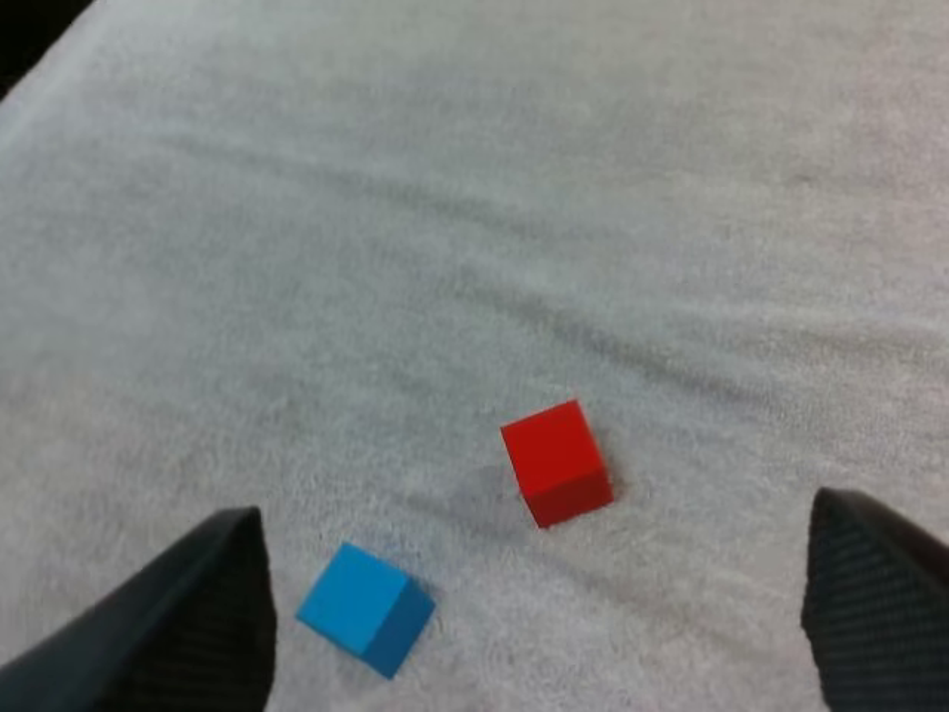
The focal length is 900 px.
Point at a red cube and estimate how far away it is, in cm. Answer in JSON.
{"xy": [558, 463], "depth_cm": 40.1}
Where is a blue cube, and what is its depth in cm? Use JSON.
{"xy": [365, 608], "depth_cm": 38.3}
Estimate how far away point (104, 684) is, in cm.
7.1
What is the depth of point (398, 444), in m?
0.47
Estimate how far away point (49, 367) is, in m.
0.57
